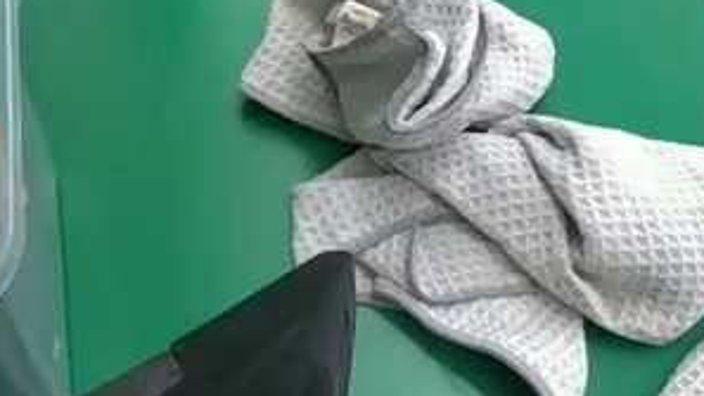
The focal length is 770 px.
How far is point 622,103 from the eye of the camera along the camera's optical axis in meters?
0.45

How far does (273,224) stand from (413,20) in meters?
0.12

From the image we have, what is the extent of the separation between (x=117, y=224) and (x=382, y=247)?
0.428 ft

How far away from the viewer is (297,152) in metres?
0.43

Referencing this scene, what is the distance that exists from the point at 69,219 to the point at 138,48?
0.384ft

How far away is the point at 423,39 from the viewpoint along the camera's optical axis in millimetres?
365

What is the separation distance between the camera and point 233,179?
0.42m

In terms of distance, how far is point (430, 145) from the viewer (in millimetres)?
377

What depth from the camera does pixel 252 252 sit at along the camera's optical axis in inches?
15.47

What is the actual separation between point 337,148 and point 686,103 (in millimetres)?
218

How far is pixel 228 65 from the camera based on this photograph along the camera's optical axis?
0.46 meters

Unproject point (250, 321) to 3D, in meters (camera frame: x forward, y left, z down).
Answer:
(0.085, 0.010, 0.013)

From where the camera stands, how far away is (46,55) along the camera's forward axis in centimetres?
46.0

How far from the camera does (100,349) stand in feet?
1.20

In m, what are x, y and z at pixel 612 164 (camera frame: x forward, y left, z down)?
(0.361, -0.127, -0.016)

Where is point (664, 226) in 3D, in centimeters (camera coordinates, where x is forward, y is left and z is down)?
(34.6, -14.7, 1.4)

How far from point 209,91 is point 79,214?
0.319ft

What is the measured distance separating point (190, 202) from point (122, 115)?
0.230 feet

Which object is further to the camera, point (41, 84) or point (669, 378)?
point (41, 84)
